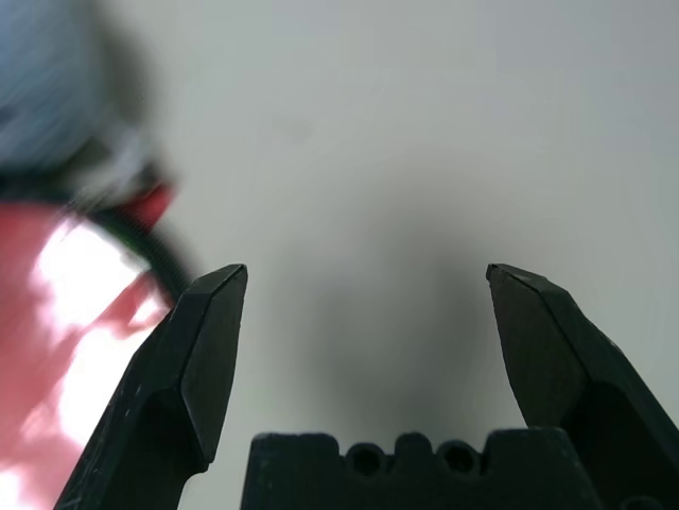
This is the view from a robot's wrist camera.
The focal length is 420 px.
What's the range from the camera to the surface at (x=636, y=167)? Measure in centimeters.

22.3 cm.

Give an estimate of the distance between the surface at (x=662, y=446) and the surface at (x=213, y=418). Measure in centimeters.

8.2 cm.

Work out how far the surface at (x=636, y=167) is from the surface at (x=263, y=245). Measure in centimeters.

20.2 cm.

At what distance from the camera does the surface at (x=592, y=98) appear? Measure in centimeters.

23.0 cm.

